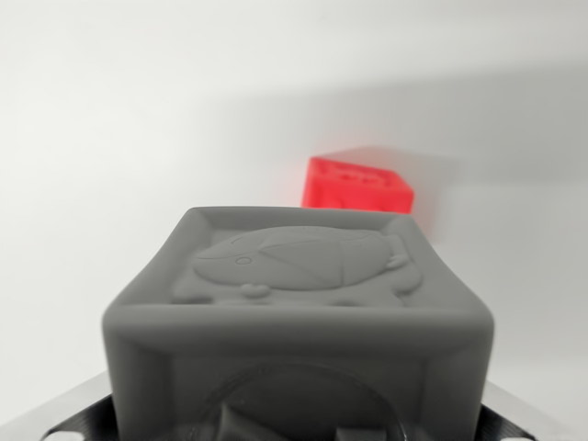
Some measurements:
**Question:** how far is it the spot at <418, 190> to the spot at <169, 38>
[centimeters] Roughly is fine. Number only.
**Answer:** 17

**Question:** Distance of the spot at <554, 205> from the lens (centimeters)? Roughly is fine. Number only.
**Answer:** 29

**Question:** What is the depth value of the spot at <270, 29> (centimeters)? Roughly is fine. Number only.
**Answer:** 27

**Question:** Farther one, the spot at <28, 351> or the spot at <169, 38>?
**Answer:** spot at <28, 351>

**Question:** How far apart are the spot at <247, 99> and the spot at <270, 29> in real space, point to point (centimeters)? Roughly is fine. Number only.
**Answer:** 4

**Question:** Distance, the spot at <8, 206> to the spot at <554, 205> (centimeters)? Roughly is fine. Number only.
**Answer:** 34

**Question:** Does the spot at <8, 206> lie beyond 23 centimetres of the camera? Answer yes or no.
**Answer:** yes

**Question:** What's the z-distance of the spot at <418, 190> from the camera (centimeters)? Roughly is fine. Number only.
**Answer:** 29

